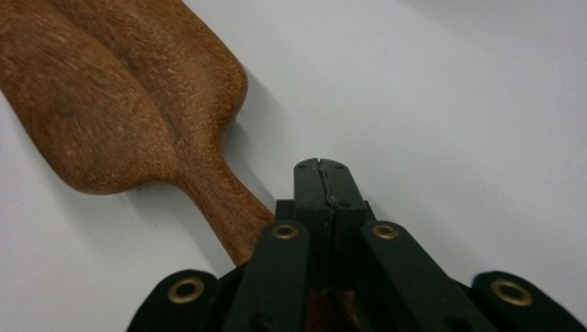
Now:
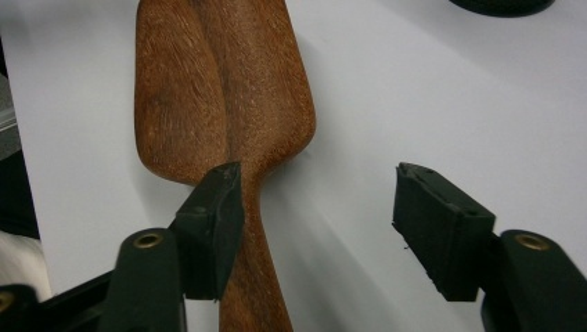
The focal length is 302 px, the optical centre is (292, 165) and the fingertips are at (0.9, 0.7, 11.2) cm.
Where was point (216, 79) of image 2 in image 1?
[117, 64]
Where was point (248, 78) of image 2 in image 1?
[152, 49]
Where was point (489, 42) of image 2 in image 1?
out of view
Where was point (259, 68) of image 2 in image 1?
[159, 36]
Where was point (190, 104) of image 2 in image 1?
[100, 101]
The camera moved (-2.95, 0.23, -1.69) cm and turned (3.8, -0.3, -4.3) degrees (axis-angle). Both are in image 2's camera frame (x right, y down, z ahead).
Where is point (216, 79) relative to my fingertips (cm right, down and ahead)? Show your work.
In image 1: (117, 64)
Lens distortion: small
Without the rotation = (117, 64) rotated by (-3.8, 0.3, 4.3) degrees = (130, 74)
Parallax in x = 130 - 216 = -86 px
Pixels from centre = 130 - 292 = -162 px
Depth = (focal length * move right - pixels from centre * move ahead) / parallax = (302 * (-2.95) - (-162) * (-1.69)) / (-86) = (-890.9 - 273.78) / (-86) = -1164.68 / (-86) = 13.5 cm
Right of the camera = (x - centre x) * depth / focal length = (216 - 292) * 13.5 / 302 = -3.4 cm
Down from the camera = (y - centre y) * depth / focal length = (79 - 165) * 13.5 / 302 = -3.8 cm
Offset = (right, down, depth) - fingertips = (-3.4, -3.8, 13.5) - (0.9, 0.7, 11.2) = (-4.3, -4.5, 2.3) cm
Would closing now pinch that exact spot? no
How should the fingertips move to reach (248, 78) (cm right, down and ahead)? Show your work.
In image 1: (152, 49)
Lens distortion: small
Without the rotation = (152, 49) rotated by (-3.8, 0.3, 4.3) degrees = (165, 62)
Parallax in x = 165 - 248 = -83 px
Pixels from centre = 165 - 292 = -127 px
Depth = (focal length * move right - pixels from centre * move ahead) / parallax = (302 * (-2.95) - (-127) * (-1.69)) / (-83) = (-890.9 - 214.63) / (-83) = -1105.53 / (-83) = 13.3 cm
Right of the camera = (x - centre x) * depth / focal length = (248 - 292) * 13.3 / 302 = -1.9 cm
Down from the camera = (y - centre y) * depth / focal length = (78 - 165) * 13.3 / 302 = -3.8 cm
Offset = (right, down, depth) - fingertips = (-1.9, -3.8, 13.3) - (0.9, 0.7, 11.2) = (-2.8, -4.5, 2.1) cm
Would closing now pinch that exact spot? no
